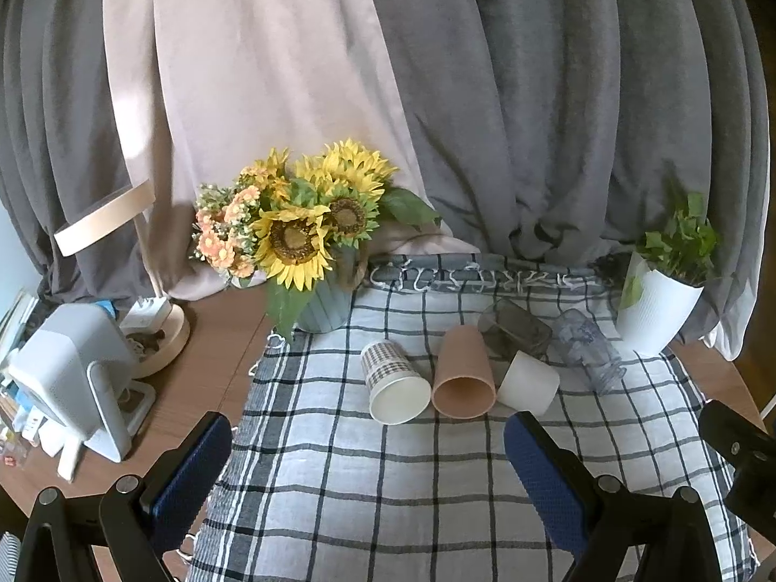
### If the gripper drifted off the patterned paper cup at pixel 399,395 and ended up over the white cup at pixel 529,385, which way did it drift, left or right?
right

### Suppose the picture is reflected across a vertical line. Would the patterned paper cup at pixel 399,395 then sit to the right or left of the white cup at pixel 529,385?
right

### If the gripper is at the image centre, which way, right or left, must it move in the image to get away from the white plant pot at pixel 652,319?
left

